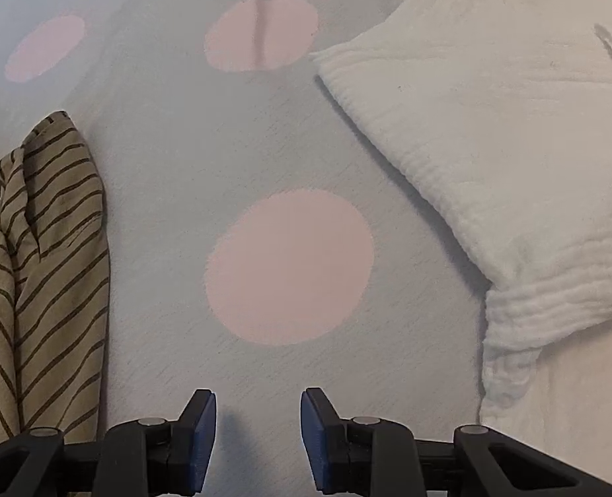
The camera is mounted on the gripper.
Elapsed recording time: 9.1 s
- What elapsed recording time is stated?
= The stated elapsed recording time is 9.1 seconds.
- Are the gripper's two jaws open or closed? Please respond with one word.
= Open
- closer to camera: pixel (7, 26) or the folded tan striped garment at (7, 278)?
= folded tan striped garment at (7, 278)
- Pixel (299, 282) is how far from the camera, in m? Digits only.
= 0.21
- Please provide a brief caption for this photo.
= Robot gripper above assorted textiles
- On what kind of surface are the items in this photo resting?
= A pale grey fabric with pink spots
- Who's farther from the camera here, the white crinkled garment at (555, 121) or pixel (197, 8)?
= pixel (197, 8)
